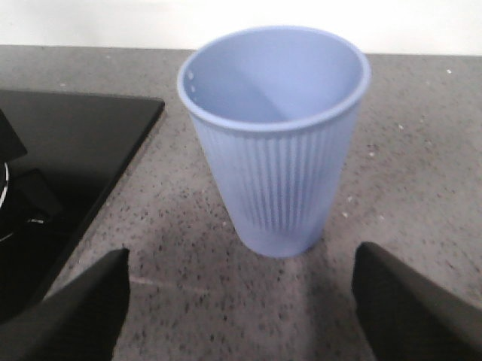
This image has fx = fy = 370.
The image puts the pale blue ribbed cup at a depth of twenty centimetres.
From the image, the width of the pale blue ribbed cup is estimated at seven centimetres.
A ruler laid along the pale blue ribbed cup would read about ten centimetres.
